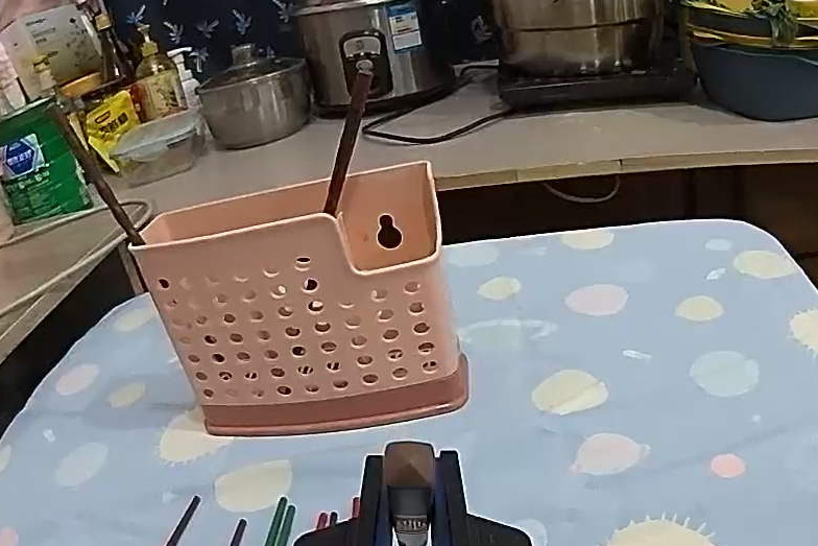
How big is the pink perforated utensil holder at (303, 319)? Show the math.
Physical span ~ 16.1 cm
Edges: (279, 188), (324, 430)
Span in pixels = sqrt((324 - 279)**2 + (430 - 188)**2) = 246 px
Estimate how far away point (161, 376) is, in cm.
51.7
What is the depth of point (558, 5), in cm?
77.9
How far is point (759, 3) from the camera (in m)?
0.654
